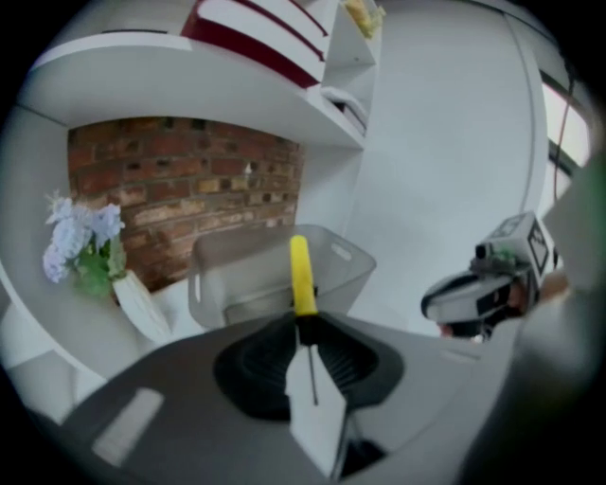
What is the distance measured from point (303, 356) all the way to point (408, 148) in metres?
0.632

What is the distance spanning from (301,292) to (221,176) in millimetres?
440

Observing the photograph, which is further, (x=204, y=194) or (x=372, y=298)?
(x=372, y=298)

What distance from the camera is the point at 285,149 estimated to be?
1.681 ft

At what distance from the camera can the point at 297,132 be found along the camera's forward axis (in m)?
0.342

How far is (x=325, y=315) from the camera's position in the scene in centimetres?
9.7

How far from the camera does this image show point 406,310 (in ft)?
1.416

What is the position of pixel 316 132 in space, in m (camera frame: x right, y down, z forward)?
(0.032, -0.291, 0.320)

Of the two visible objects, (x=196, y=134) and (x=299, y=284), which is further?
(x=196, y=134)

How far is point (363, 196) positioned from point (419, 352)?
0.472 meters

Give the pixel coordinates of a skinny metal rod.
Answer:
(314, 375)

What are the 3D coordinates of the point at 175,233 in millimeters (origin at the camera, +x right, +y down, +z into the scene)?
(-378, -26, 334)

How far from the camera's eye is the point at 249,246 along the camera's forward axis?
1.277ft

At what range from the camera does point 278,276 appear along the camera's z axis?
0.484 meters

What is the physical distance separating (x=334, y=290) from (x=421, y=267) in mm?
367

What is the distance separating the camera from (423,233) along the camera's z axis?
0.354m

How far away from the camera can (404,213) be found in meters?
0.375
